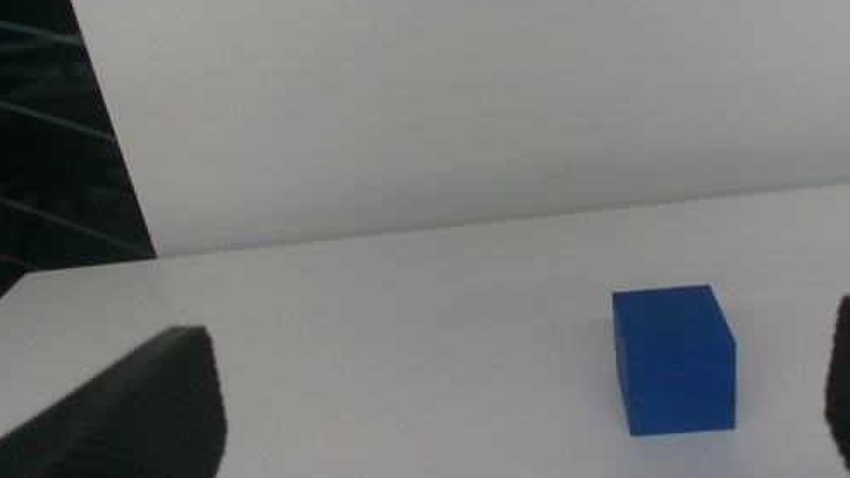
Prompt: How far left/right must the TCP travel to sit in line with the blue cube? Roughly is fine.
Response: That's 8 cm to the right.

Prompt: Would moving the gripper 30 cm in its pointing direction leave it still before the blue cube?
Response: No.

